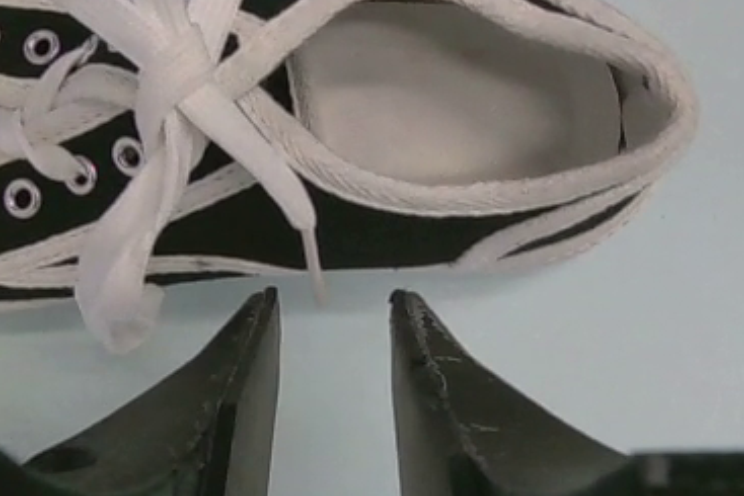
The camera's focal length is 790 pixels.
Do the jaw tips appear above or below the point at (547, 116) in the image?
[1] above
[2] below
2
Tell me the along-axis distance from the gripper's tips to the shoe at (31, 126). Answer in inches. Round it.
2 inches.
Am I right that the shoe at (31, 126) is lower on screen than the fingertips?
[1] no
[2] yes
1
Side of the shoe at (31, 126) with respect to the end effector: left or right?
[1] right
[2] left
2
